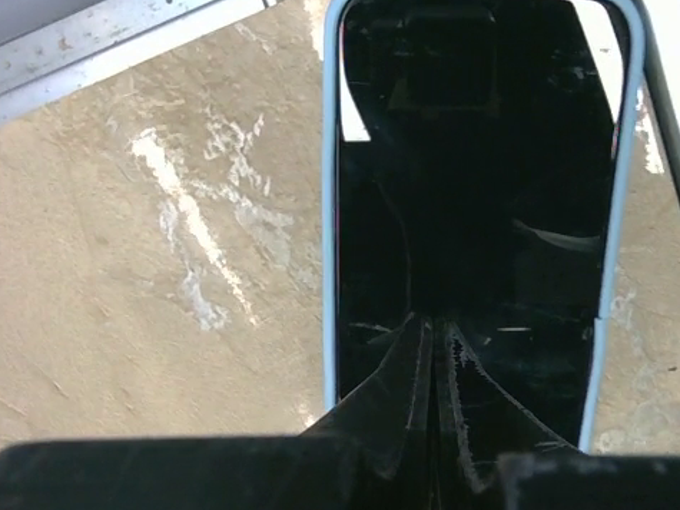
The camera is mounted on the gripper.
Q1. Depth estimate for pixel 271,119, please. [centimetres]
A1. About 16.7 centimetres.

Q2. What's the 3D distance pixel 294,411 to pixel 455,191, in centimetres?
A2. About 8.5 centimetres, straight-line.

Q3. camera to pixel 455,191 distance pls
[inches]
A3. Somewhere near 6.1 inches.

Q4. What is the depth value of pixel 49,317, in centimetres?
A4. Pixel 49,317 sits about 19.5 centimetres away.

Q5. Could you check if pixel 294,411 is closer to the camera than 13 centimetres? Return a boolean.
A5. false

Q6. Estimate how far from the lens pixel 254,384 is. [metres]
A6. The camera is 0.191 metres from pixel 254,384.

